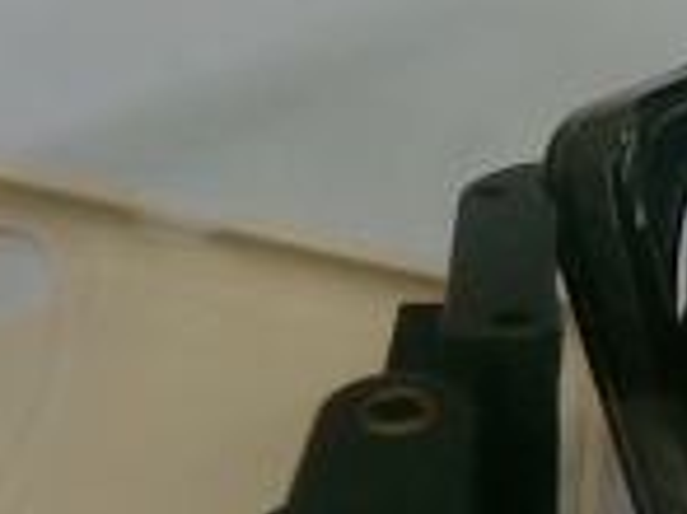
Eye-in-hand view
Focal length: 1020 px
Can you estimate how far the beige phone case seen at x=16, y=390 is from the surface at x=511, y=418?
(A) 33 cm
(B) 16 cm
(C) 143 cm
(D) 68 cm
(B) 16 cm
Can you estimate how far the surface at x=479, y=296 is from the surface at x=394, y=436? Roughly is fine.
2 cm
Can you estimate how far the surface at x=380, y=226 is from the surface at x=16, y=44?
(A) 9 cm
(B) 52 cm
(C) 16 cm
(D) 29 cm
(A) 9 cm
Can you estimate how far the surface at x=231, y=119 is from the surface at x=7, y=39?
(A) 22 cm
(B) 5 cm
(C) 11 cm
(B) 5 cm
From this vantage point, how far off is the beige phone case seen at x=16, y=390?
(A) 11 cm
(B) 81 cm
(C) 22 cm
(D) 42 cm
(C) 22 cm
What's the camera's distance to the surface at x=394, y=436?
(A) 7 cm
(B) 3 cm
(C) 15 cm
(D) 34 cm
(A) 7 cm
